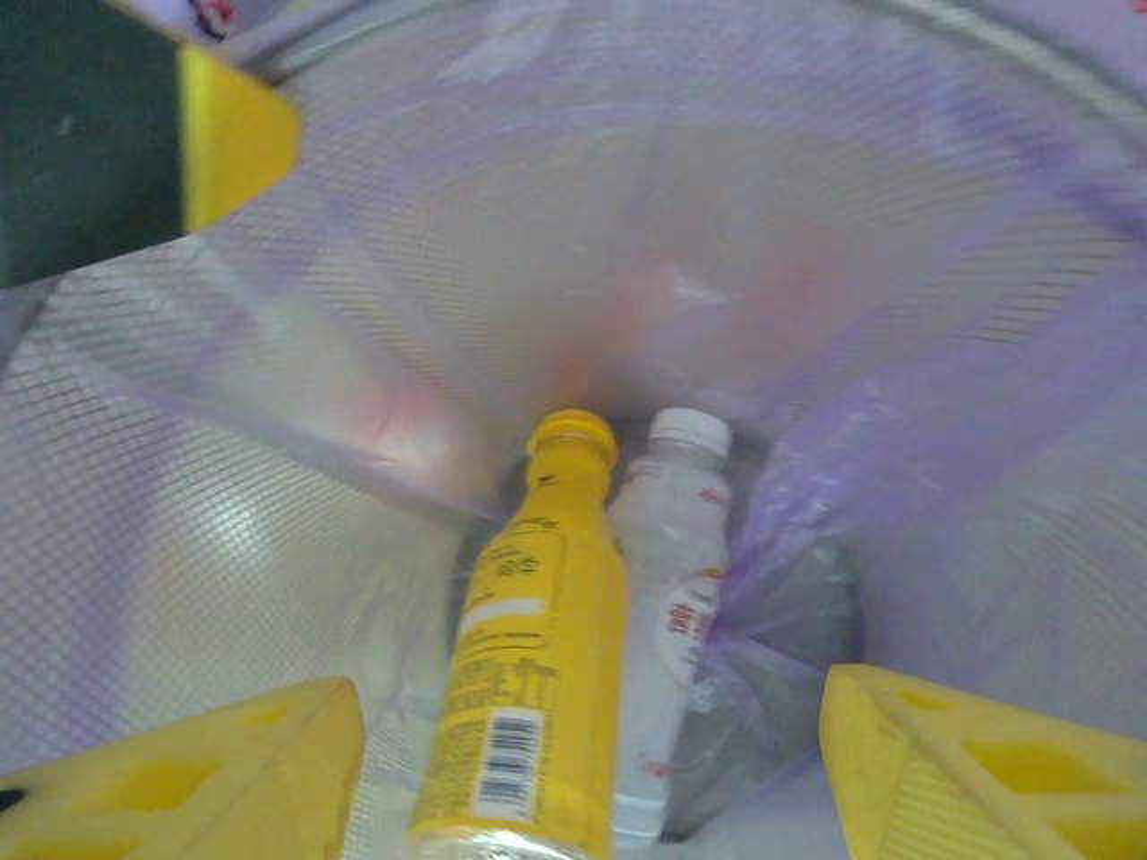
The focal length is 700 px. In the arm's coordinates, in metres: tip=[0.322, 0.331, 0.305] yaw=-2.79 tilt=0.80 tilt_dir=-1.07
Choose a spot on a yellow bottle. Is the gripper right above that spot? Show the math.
Yellow bottle: at (529, 665)
Going straight down, the gripper lands at: (670, 692)
Gap right in the image ≈ -0.044 m
Gap up in the image ≈ 0.010 m
Image right, in the arm's axes = (cos(yaw), sin(yaw)) = (cos(-2.79), sin(-2.79)) = (-0.939, -0.344)
Image up, in the arm's axes = (-sin(yaw), cos(yaw)) = (0.344, -0.939)
Move = gap right * image right + gap up * image up = -0.044 * (-0.939, -0.344) + 0.010 * (0.344, -0.939) = (0.045, 0.006) m
Goal = tip + move = (0.322, 0.331) + (0.045, 0.006) = (0.367, 0.337) m
Length of the move = sqrt(0.045^2 + 0.006^2) = 0.045 m
Lined up (within 0.02 m)? 0.045 >= 0.02, so no
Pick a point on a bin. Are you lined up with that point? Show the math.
Bin: at (217, 466)
Going straight down, the gripper lands at: (670, 692)
Gap right in the image ≈ -0.127 m
Gap up in the image ≈ 0.068 m
Image right, in the arm's axes = (cos(yaw), sin(yaw)) = (cos(-2.79), sin(-2.79)) = (-0.939, -0.344)
Image up, in the arm's axes = (-sin(yaw), cos(yaw)) = (0.344, -0.939)
Move = gap right * image right + gap up * image up = -0.127 * (-0.939, -0.344) + 0.068 * (0.344, -0.939) = (0.143, -0.020) m
Goal = tip + move = (0.322, 0.331) + (0.143, -0.020) = (0.465, 0.311) m
Length of the move = sqrt(0.143^2 + (-0.020)^2) = 0.144 m
Lined up (within 0.02 m)? 0.144 >= 0.02, so no
